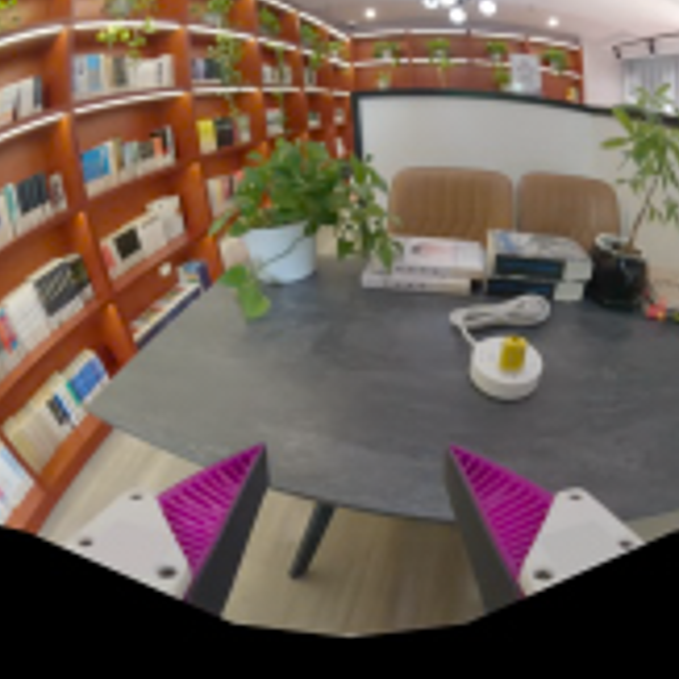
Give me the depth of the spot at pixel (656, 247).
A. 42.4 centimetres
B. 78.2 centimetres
B. 78.2 centimetres
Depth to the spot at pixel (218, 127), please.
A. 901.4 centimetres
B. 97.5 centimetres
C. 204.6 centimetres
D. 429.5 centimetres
C. 204.6 centimetres
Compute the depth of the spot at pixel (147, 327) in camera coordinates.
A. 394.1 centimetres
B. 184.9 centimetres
B. 184.9 centimetres
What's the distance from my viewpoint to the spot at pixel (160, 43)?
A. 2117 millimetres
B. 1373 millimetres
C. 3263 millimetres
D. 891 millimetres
B. 1373 millimetres
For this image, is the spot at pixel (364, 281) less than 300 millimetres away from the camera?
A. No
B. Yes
A. No
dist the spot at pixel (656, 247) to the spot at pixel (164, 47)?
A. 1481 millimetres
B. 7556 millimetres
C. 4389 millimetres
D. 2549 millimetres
D. 2549 millimetres
